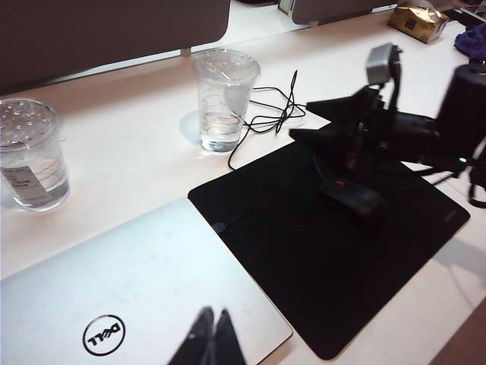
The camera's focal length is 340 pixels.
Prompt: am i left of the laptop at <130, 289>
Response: No

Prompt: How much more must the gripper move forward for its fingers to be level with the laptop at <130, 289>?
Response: 21.6 cm more.

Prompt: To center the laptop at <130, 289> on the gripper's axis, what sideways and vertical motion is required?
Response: Go 12.6 cm left and 21.2 cm down.

